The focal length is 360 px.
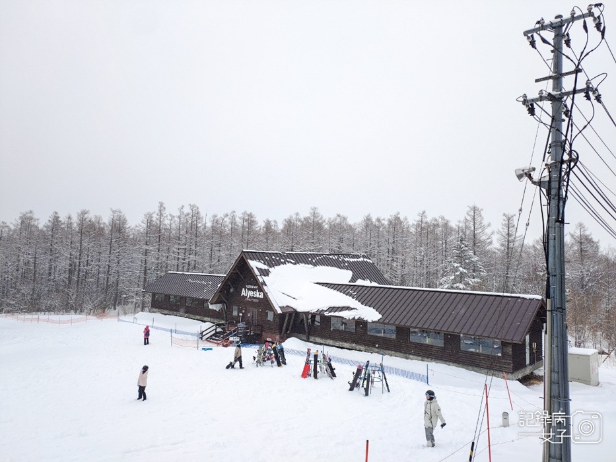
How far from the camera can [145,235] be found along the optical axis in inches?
2324

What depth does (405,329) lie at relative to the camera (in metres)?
23.5

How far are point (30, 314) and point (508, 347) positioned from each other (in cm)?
5423

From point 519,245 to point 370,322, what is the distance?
48947mm

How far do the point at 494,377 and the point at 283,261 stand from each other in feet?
65.6

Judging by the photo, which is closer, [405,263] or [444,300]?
[444,300]

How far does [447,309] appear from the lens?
22125 millimetres

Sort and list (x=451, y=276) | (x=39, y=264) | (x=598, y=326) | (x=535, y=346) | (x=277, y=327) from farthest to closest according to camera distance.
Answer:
(x=39, y=264) > (x=451, y=276) > (x=598, y=326) > (x=277, y=327) > (x=535, y=346)

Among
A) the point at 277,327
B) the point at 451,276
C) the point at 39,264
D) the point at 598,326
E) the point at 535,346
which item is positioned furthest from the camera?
the point at 39,264

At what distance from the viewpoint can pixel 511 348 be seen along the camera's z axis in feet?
63.5

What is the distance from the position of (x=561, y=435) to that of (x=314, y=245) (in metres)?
56.3

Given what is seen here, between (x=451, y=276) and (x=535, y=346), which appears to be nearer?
(x=535, y=346)

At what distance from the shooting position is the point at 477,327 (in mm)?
20031

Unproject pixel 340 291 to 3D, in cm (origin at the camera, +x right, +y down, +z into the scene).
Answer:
(260, 486, 2920)

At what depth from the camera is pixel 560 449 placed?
773 centimetres

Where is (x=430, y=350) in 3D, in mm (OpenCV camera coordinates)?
(7511, 7369, 22328)

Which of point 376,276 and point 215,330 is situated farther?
point 376,276

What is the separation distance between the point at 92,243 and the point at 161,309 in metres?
24.9

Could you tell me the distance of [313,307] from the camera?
28.2 meters

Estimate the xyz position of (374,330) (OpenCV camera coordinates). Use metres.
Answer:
(4.60, 6.85, 25.03)

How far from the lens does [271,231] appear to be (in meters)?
73.2

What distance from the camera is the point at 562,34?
935 centimetres

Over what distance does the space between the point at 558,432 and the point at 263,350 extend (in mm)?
14830
